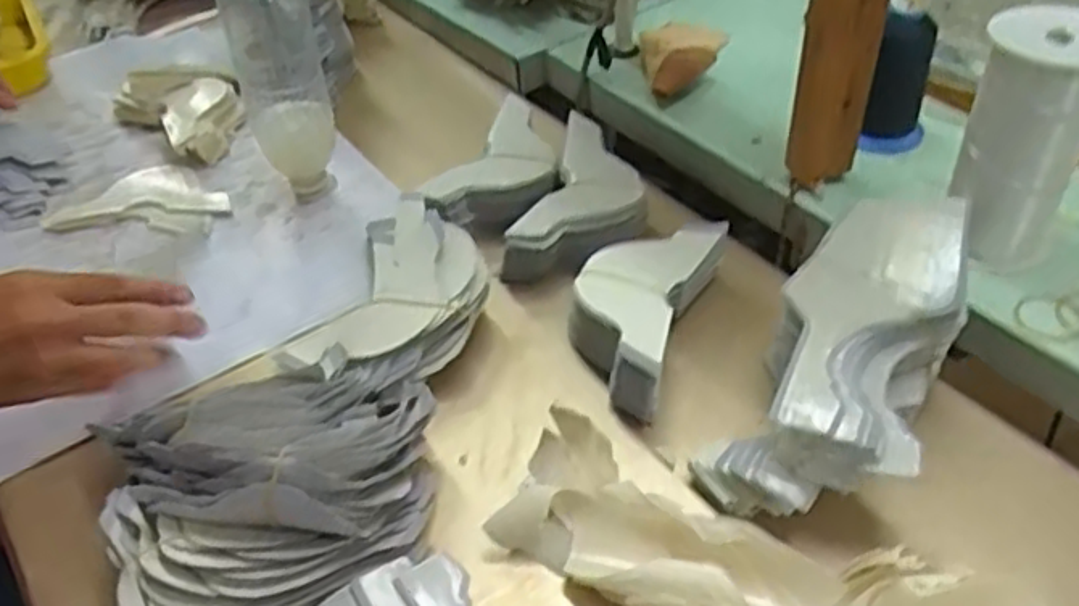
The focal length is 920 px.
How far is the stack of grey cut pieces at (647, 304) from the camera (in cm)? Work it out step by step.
Opposite edges: (722, 221), (638, 420)
Actual size ≈ 14.7 cm
Size in the image = √((722 - 638)² + (420 - 221)²) = 216 px
Depth = focal length · actual size / size in the image = 920 · 14.7 / 216 = 62.6 cm
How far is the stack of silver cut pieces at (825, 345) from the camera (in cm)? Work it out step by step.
Opposite edges: (946, 197), (780, 515)
Actual size ≈ 20.6 cm
Size in the image = √((946 - 780)² + (515 - 197)²) = 359 px
Depth = focal length · actual size / size in the image = 920 · 20.6 / 359 = 52.8 cm
